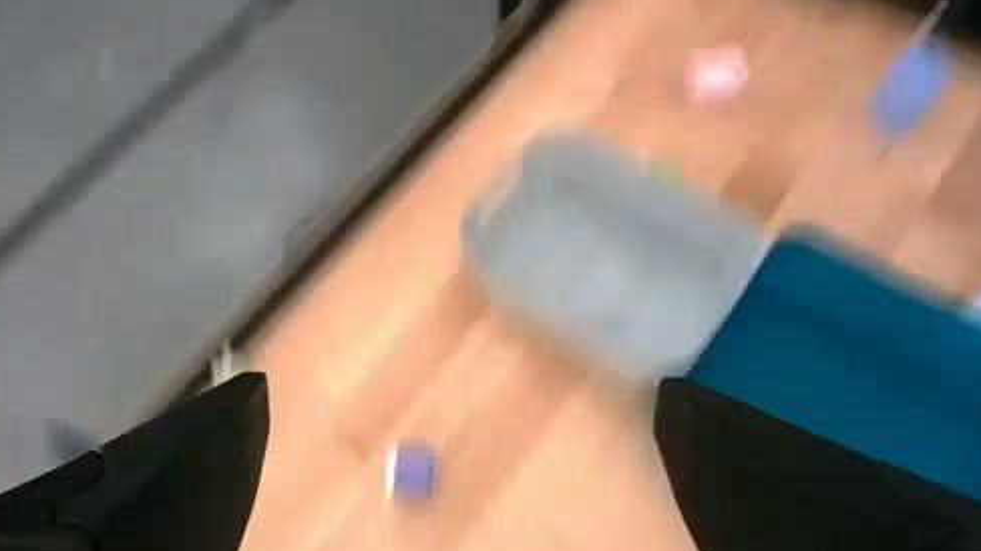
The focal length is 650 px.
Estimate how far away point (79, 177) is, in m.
1.780
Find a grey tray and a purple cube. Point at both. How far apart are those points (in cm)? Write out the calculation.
Grey tray: at (612, 276), depth ~ 54.6 cm
Purple cube: at (411, 471), depth ~ 49.1 cm
Offset in the image plane ~ 22.5 cm
Depth offset = 54.6 - 49.1 = 5.5 cm
Distance = sqrt(offset in the image plane**2 + depth offset**2) = sqrt(22.5**2 + 5.5**2) = 23.2 cm
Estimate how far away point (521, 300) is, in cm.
49.9
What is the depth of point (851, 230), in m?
0.539
